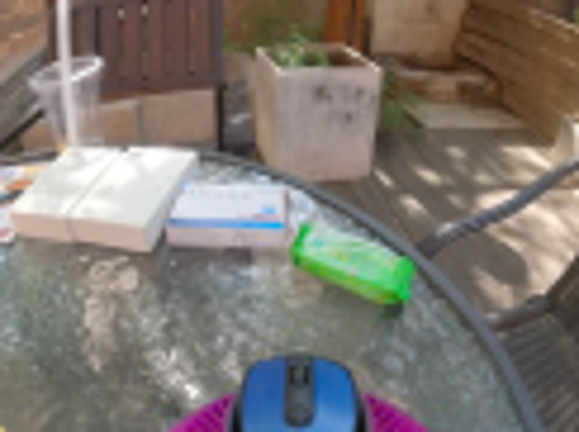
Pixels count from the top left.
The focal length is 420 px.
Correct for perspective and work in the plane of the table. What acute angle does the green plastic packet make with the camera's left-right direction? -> 24°
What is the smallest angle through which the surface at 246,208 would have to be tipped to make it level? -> 2°
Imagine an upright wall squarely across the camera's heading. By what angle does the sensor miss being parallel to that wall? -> 37°
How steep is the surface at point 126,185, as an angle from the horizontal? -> 2°
